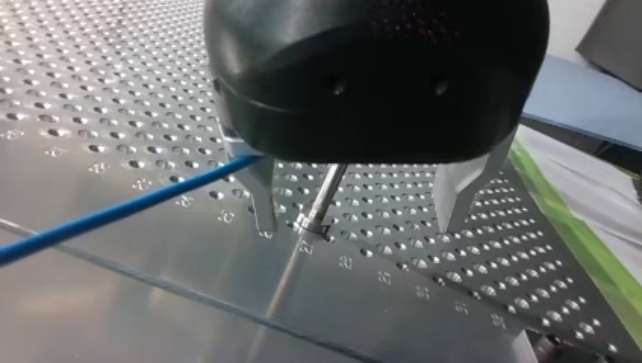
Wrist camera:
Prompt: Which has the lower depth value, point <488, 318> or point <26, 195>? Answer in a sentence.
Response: Of point <488, 318> and point <26, 195>, the camera is closer to point <26, 195>.

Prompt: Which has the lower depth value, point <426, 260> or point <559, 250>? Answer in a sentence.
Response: Of point <426, 260> and point <559, 250>, the camera is closer to point <426, 260>.

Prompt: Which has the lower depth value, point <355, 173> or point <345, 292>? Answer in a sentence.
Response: Of point <355, 173> and point <345, 292>, the camera is closer to point <345, 292>.

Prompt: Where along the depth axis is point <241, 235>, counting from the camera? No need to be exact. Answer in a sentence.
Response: The distance between the camera and point <241, 235> comes out to 20cm.

